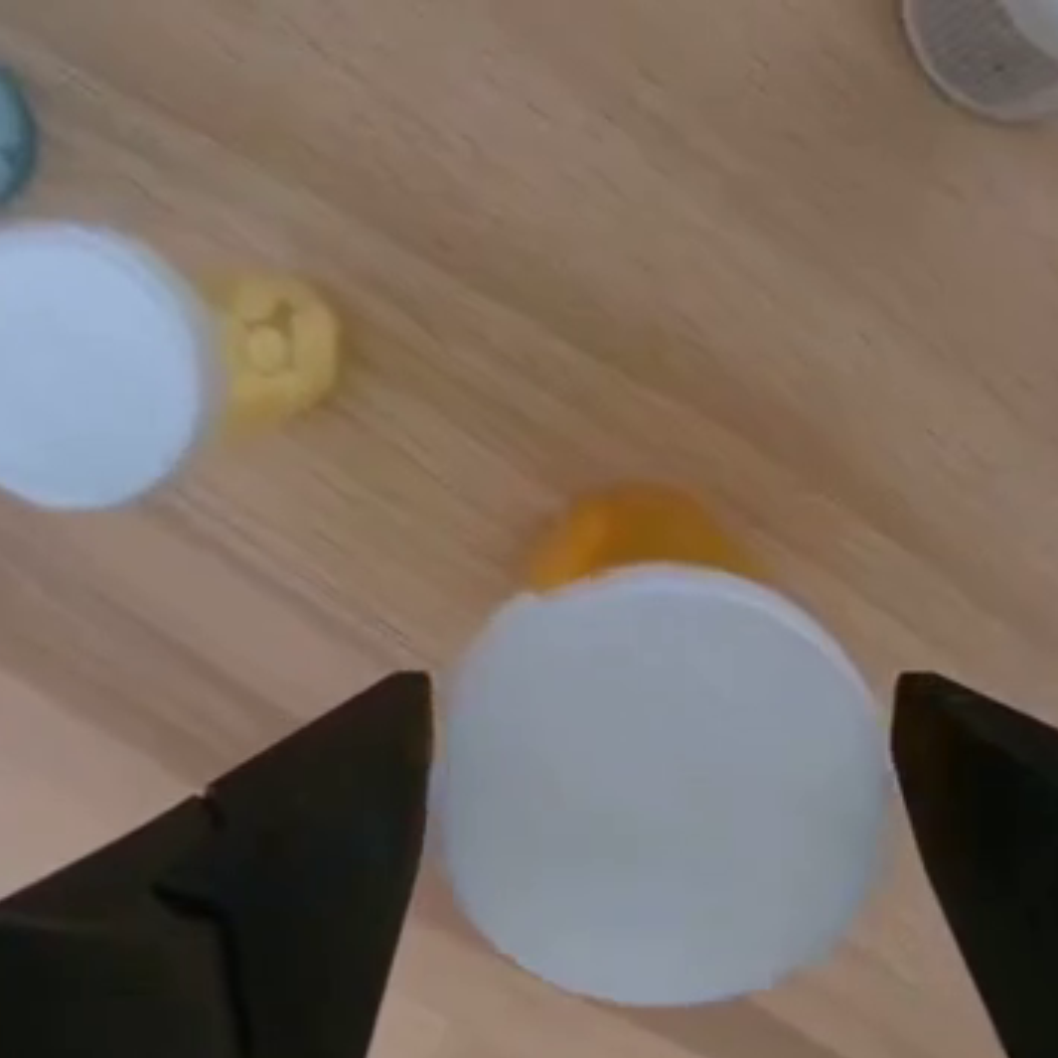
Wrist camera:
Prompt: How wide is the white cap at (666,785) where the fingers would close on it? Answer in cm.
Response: 4.5 centimetres

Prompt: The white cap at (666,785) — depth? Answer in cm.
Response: 9.3 centimetres

